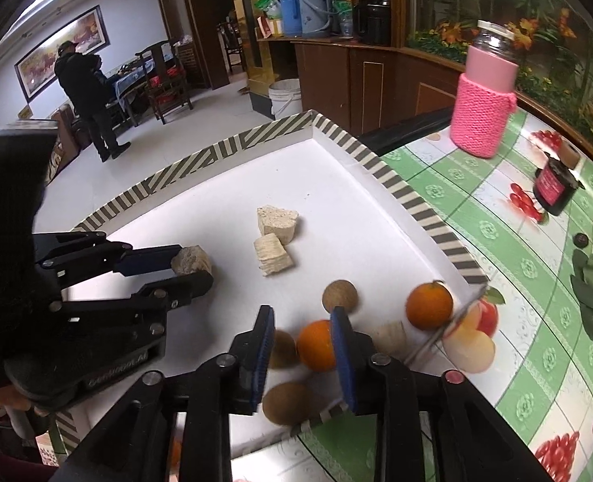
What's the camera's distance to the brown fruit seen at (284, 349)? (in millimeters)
about 131 millimeters
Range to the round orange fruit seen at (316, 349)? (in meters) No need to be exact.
about 0.12 meters
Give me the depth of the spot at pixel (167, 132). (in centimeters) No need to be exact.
about 218 centimeters
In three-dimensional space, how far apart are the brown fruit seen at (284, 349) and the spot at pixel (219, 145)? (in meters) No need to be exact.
about 0.18 meters
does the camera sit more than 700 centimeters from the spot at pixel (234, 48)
no
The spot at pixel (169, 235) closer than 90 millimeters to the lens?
no
